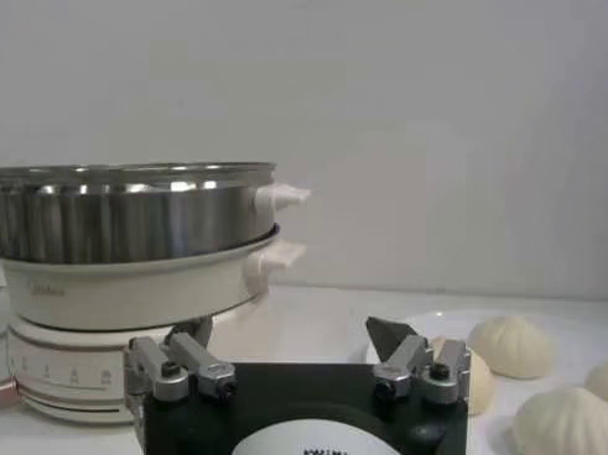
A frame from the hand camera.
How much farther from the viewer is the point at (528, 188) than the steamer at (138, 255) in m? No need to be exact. 0.33 meters
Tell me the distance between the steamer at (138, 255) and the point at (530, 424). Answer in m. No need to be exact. 0.32 meters
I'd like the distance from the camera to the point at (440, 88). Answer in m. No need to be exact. 0.62 meters
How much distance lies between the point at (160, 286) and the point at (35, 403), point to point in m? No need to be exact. 0.16 meters
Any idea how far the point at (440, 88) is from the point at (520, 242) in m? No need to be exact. 0.27 meters
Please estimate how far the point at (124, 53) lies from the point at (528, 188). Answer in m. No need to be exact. 0.71 meters
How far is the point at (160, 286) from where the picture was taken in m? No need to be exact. 0.32 meters
